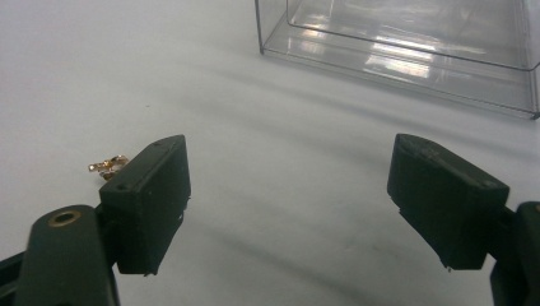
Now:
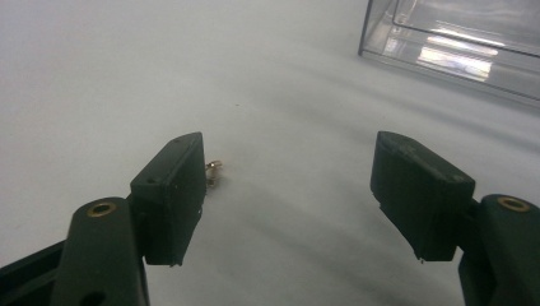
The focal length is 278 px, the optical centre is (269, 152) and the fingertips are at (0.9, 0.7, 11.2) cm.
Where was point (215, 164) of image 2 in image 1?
[119, 159]
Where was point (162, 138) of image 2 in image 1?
[74, 141]
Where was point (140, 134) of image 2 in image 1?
[52, 140]
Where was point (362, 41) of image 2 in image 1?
[260, 40]
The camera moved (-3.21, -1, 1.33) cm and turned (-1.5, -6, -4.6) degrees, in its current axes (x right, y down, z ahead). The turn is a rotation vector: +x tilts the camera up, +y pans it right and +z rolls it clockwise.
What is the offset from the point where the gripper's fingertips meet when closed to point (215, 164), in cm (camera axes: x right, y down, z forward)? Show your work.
In image 1: (119, 159)
Lens distortion: small
With the camera's turn undone = (119, 159) rotated by (1.5, 6, 4.6) degrees = (155, 141)
Shift in x = 155 - 215 = -60 px
Pixels from centre = 155 - 269 = -114 px
Depth = (focal length * move right - pixels from centre * move ahead) / shift = (278 * (-3.21) - (-114) * 1.33) / (-60) = (-892.38 - (-151.62)) / (-60) = -740.76 / (-60) = 12.3 cm
Right of the camera = (x - centre x) * depth / focal length = (215 - 269) * 12.3 / 278 = -2.4 cm
Down from the camera = (y - centre y) * depth / focal length = (164 - 152) * 12.3 / 278 = 0.5 cm
From the fingertips = (right, down, depth) - fingertips = (-2.4, 0.5, 12.3) - (0.9, 0.7, 11.2) = (-3.3, -0.2, 1.1) cm
Between the fingers? maybe
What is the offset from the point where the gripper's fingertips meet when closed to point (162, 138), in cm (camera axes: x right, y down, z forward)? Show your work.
In image 1: (74, 141)
Lens distortion: small
With the camera's turn undone = (74, 141) rotated by (1.5, 6, 4.6) degrees = (116, 121)
Shift in x = 116 - 162 = -46 px
Pixels from centre = 116 - 269 = -153 px
Depth = (focal length * move right - pixels from centre * move ahead) / shift = (278 * (-3.21) - (-153) * 1.33) / (-46) = (-892.38 - (-203.49)) / (-46) = -688.89 / (-46) = 15.0 cm
Right of the camera = (x - centre x) * depth / focal length = (162 - 269) * 15.0 / 278 = -5.8 cm
Down from the camera = (y - centre y) * depth / focal length = (138 - 152) * 15.0 / 278 = -0.8 cm
From the fingertips = (right, down, depth) - fingertips = (-5.8, -0.8, 15.0) - (0.9, 0.7, 11.2) = (-6.7, -1.5, 3.8) cm
Between the fingers? no
